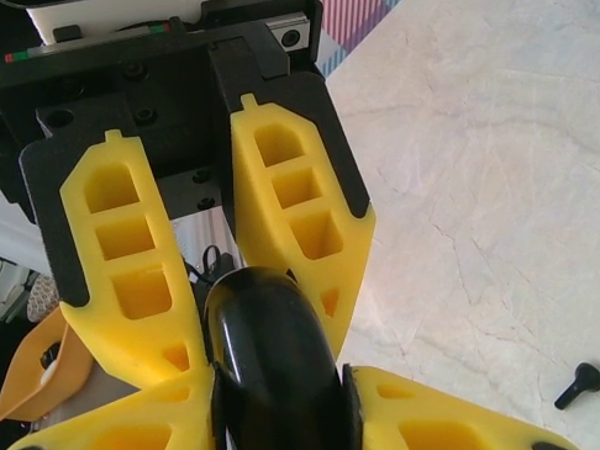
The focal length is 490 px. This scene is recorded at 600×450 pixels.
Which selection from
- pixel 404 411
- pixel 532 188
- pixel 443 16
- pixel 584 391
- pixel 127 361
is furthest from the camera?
pixel 443 16

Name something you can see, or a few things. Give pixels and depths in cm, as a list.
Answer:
- charging case (270, 345): 8.2 cm

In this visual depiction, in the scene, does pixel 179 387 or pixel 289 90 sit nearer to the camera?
pixel 179 387

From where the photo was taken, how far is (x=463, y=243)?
1.323ft

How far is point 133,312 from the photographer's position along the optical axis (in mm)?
100

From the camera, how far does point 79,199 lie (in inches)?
3.89

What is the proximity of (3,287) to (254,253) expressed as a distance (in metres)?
1.40

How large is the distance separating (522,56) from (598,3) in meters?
0.07

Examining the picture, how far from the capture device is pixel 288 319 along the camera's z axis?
0.279 feet

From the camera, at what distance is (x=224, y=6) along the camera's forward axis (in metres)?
0.13

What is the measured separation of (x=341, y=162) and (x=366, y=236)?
1.8cm

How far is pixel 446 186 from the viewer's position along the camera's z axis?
1.455 ft

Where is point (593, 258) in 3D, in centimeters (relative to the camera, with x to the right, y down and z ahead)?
(19.3, 2.2, 32.7)

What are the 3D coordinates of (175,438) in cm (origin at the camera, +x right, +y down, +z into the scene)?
(-1.7, 2.9, 6.5)

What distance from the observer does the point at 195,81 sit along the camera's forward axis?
125mm

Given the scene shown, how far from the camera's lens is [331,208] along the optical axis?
0.11m

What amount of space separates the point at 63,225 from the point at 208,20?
2.73 inches

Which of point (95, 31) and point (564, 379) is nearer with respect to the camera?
point (95, 31)
